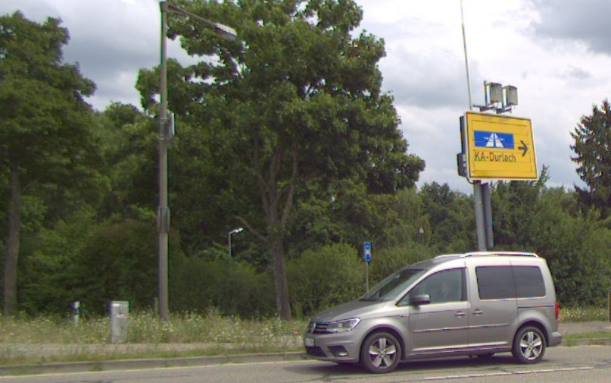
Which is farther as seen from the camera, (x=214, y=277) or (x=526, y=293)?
(x=214, y=277)

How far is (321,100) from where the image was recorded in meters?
23.9

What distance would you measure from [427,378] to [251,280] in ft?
72.4

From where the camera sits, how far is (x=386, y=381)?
8943mm

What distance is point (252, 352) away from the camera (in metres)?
13.7

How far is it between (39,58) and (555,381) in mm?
28776

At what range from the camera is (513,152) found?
1642cm

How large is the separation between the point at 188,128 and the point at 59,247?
10.0m

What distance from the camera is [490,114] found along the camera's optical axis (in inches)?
637

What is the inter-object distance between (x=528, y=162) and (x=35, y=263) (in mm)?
23401

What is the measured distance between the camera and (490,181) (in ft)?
97.8

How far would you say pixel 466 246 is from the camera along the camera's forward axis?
108 feet

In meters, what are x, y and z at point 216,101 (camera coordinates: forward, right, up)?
(27.48, -2.86, 2.95)

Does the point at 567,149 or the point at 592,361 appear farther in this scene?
the point at 567,149

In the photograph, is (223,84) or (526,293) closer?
(526,293)

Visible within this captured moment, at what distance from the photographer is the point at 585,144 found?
5993 centimetres

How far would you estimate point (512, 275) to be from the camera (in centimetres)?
1195

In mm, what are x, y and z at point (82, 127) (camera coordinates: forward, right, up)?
(34403, -8913, 2470)

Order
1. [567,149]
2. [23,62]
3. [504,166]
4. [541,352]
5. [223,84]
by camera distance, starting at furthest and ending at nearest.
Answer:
[567,149], [23,62], [223,84], [504,166], [541,352]

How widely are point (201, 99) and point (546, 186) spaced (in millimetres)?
14868

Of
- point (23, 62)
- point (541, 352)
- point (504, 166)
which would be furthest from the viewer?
point (23, 62)

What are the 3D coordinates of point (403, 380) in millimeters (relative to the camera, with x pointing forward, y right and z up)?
(9383, 1232, -2312)

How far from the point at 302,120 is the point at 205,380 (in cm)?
1701
